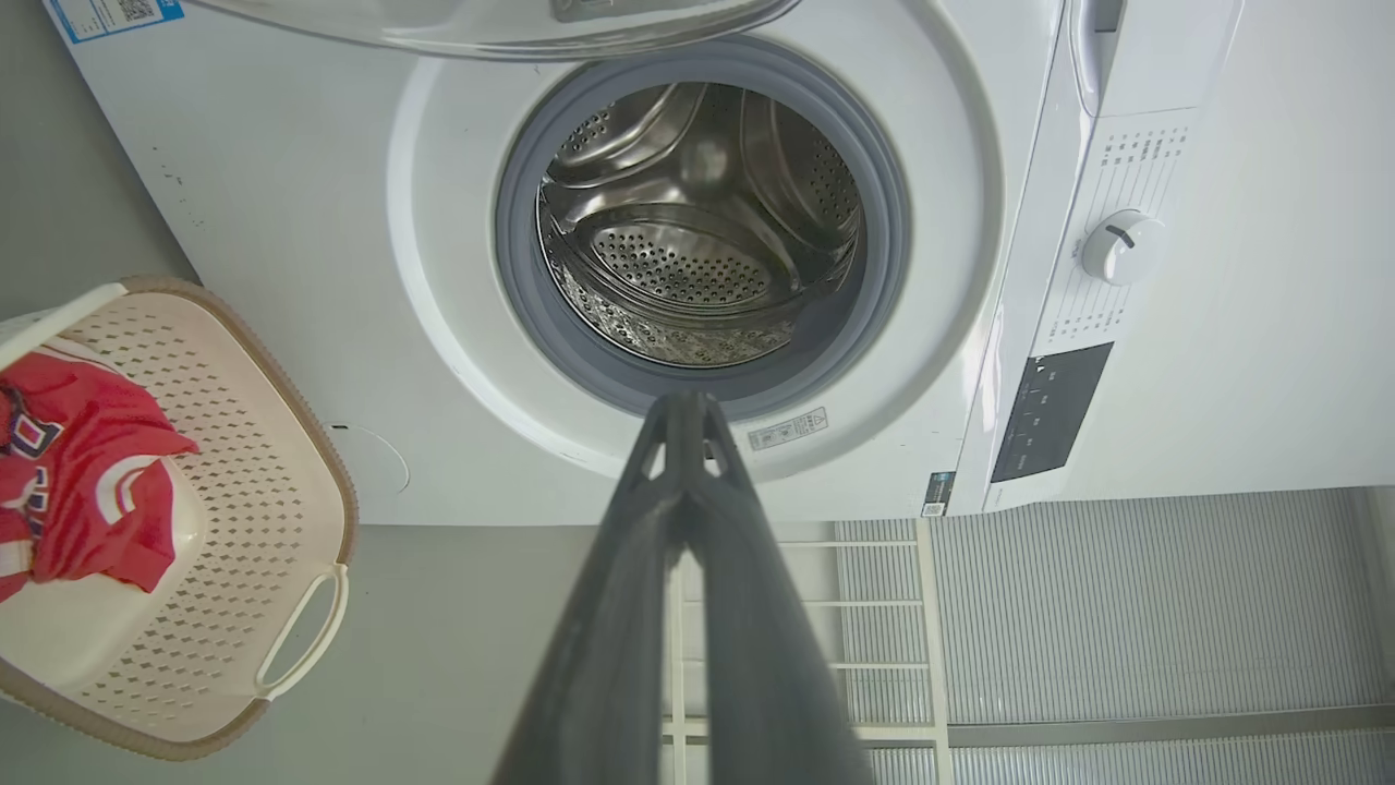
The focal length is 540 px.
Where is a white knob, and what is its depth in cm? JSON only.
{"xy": [1126, 241], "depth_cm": 39.1}
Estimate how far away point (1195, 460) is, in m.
0.57
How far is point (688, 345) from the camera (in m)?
0.56
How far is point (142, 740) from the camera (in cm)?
30.8
